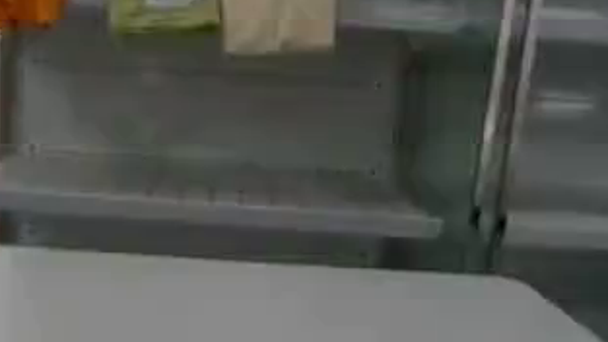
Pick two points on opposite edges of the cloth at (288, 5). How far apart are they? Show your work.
Physical size ≈ 19.2 cm
Opposite edges: (222, 5), (337, 5)
Size in pixels = 337 - 222 = 115 px
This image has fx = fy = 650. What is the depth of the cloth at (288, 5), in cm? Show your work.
Depth = focal length · physical size / size in pixels = 650 · 19.2 / 115 = 108.5 cm
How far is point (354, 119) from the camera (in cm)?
148.3
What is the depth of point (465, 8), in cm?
111.5
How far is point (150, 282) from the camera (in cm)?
55.6
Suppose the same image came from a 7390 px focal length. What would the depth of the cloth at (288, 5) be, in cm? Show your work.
Depth = focal length · physical size / size in pixels = 7390 · 19.2 / 115 = 1233.8 cm
